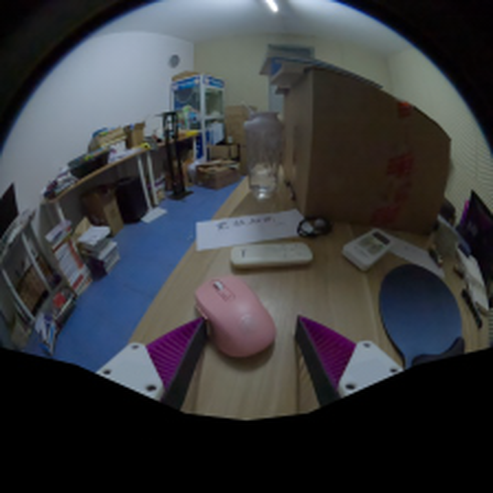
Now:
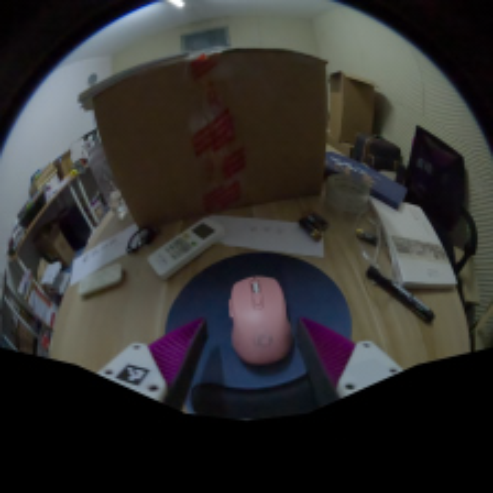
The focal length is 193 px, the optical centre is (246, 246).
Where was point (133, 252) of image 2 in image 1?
[308, 236]
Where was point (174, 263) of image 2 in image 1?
[373, 258]
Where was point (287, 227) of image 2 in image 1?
[423, 253]
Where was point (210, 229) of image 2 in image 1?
[387, 239]
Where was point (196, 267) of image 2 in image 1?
[383, 267]
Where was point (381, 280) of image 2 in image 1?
[467, 299]
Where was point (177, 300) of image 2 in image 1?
[383, 290]
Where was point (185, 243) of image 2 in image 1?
[374, 244]
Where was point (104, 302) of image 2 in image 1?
[287, 282]
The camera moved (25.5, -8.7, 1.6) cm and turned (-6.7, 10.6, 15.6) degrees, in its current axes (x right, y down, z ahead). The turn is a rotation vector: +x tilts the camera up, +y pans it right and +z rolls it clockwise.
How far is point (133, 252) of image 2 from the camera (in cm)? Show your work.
Match in image 1: (308, 236)
Lens distortion: too large to triangulate
Estimated depth ≈ 32.7 cm
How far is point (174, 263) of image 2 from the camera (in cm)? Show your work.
Match in image 1: (373, 258)
Lens distortion: too large to triangulate
Estimated depth ≈ 27.6 cm
